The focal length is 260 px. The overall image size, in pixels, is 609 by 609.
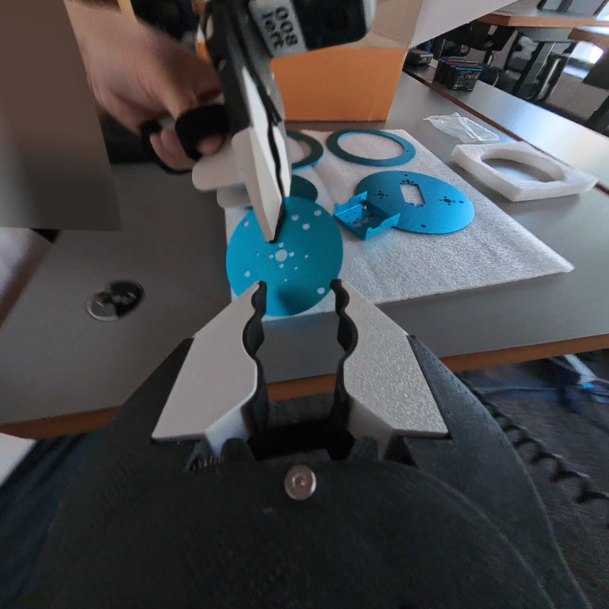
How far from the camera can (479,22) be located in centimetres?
134.4

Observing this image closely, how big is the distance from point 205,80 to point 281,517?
24.2cm

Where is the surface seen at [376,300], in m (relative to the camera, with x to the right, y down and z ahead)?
(0.052, -0.003, 0.183)

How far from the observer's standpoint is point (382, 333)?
0.309 ft

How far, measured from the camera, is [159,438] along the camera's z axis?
2.44 inches

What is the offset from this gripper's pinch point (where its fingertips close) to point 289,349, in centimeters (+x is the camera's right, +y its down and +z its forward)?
(-0.8, 4.1, 0.7)

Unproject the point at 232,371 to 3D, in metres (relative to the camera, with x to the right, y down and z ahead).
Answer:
(-0.022, 0.021, 0.079)

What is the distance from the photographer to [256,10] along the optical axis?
17.3 centimetres

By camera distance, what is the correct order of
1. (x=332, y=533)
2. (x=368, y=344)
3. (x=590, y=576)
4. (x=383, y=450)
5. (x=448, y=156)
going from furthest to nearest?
1. (x=590, y=576)
2. (x=448, y=156)
3. (x=368, y=344)
4. (x=383, y=450)
5. (x=332, y=533)

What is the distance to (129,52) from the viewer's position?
0.16m

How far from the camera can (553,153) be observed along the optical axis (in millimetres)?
375

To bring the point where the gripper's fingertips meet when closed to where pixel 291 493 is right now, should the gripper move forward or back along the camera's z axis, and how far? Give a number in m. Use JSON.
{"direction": "back", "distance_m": 0.103}

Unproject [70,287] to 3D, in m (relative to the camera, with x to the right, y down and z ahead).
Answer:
(-0.166, -0.012, 0.182)

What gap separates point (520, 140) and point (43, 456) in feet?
2.41

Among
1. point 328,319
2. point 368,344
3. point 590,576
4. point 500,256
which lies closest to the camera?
point 368,344

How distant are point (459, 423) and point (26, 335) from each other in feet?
0.76

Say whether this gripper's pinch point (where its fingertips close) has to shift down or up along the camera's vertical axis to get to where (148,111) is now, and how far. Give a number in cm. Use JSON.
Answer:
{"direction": "up", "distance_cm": 13.2}

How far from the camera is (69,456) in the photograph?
0.801 feet

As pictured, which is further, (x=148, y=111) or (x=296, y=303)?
(x=148, y=111)

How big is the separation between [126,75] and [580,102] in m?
4.15

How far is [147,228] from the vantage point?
0.23 m

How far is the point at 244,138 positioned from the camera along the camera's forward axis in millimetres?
150

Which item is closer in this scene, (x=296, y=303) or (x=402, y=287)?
(x=296, y=303)

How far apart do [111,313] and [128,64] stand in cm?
16.1

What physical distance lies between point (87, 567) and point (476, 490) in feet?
0.23

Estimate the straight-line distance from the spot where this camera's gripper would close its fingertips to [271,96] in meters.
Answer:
0.14

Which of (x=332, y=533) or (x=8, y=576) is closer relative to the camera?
(x=332, y=533)
